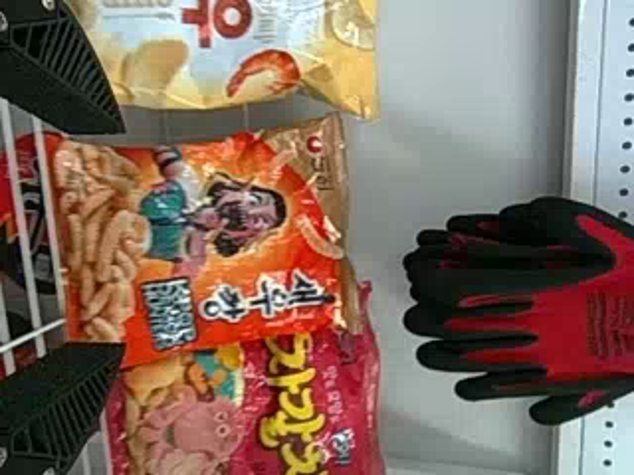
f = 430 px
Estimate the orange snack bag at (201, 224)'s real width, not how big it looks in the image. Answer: 19.8 centimetres
